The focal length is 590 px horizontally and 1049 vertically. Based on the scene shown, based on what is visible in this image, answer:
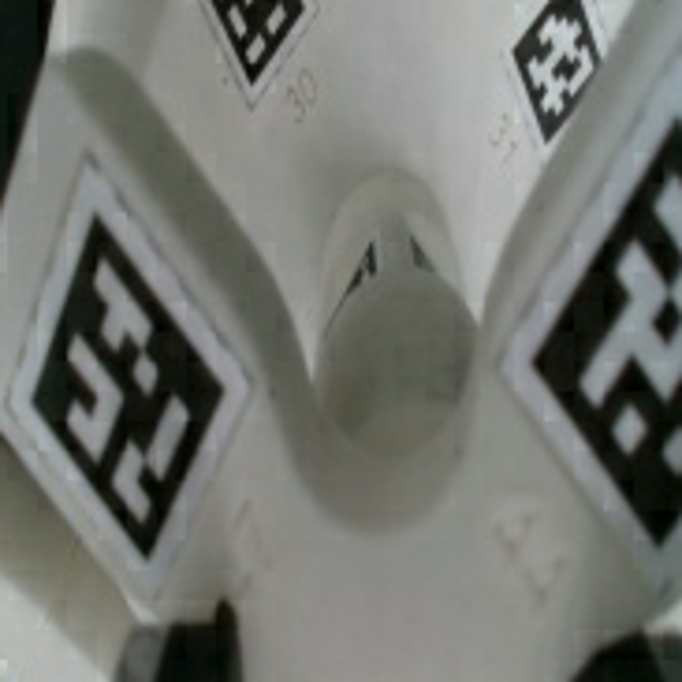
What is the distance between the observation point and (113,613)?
0.20 metres

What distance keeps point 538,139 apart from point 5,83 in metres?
0.16

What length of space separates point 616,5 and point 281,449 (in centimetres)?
15.1

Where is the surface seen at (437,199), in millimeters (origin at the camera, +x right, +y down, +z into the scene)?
(30, -25, 183)

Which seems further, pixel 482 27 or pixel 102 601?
pixel 102 601

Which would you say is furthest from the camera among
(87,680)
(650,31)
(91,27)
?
(87,680)

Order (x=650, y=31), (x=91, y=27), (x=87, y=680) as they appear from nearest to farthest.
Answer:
(x=650, y=31) < (x=91, y=27) < (x=87, y=680)

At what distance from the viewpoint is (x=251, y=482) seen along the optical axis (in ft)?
0.23

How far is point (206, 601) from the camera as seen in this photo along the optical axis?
7.4 centimetres

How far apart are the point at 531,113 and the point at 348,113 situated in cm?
5.6

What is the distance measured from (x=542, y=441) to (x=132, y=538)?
0.161ft

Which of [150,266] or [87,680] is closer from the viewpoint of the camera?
[150,266]

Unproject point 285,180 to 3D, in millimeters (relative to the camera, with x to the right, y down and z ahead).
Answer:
(-17, -28, 184)

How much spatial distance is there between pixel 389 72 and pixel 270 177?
4.1 centimetres

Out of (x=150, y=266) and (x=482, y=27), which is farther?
(x=482, y=27)

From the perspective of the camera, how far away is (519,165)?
0.600ft

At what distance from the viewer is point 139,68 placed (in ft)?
0.58

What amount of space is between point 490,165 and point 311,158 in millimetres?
56

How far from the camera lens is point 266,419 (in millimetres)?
67

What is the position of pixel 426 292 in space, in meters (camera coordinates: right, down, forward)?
(0.016, -0.005, 0.111)

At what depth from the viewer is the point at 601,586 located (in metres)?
0.07

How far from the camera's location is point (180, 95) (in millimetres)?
178

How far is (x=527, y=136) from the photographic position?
0.594 ft
